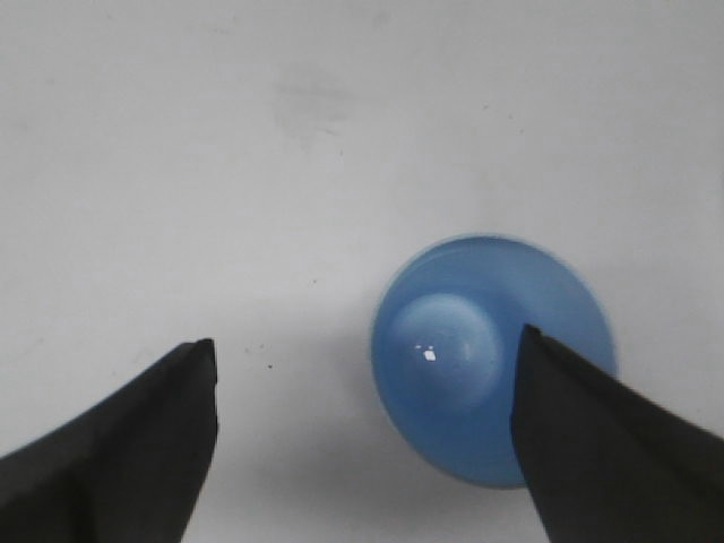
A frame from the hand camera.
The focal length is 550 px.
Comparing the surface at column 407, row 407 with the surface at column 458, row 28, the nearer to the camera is the surface at column 407, row 407.
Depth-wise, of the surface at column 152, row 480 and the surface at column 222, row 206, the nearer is the surface at column 152, row 480.
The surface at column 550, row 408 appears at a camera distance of 10.1 cm.
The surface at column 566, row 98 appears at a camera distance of 27.5 cm.
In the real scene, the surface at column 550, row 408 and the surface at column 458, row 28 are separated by 22.8 cm, point to point.
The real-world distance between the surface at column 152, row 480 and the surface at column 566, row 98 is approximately 25.5 cm.
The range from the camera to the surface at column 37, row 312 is 24.1 cm.
